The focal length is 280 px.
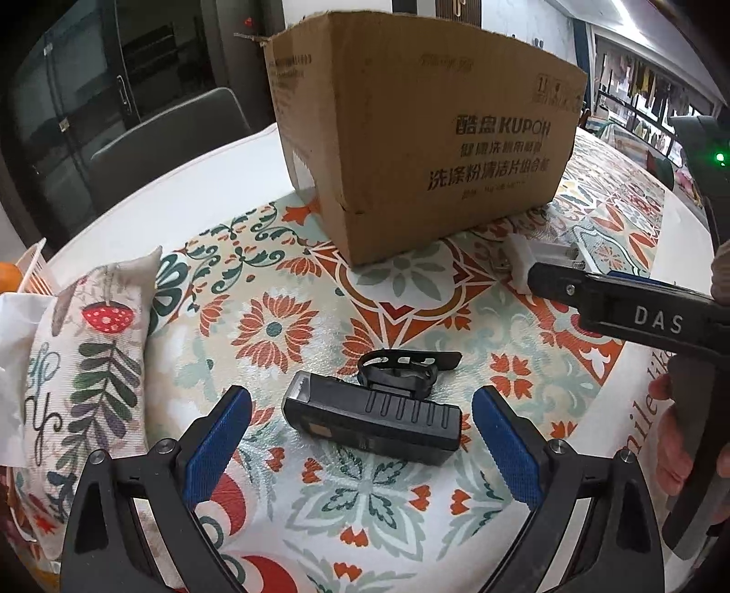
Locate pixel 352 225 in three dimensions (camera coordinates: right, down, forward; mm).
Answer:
(-5, -46, 147)

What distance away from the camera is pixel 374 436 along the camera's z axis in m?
0.097

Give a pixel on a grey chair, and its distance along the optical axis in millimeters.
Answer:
(169, 137), 371 millimeters

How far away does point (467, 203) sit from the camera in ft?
0.571

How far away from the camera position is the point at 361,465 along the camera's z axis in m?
0.111

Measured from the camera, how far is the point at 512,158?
0.156 m

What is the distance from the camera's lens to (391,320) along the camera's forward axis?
0.156m

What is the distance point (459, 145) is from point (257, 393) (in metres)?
0.174

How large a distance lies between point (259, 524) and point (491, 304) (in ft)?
0.571

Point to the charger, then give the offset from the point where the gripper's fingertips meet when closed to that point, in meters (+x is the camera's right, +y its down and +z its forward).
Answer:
[525, 260], offset (0.107, -0.067, 0.028)

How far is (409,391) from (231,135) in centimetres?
56.7

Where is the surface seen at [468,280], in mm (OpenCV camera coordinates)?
(69, -19, 172)

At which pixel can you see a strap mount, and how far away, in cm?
(408,379), 11.3 cm

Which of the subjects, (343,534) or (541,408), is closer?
(343,534)

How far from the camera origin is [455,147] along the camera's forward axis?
13.2cm

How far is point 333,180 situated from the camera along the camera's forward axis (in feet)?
0.442

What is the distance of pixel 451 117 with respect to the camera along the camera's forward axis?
11.5 centimetres

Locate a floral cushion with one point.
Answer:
[87,361]

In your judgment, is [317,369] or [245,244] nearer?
[317,369]

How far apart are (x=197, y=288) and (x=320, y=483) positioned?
159mm

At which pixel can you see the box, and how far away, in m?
(424, 132), 0.118 m

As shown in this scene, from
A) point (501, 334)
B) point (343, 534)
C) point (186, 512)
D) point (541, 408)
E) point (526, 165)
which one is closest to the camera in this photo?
point (186, 512)
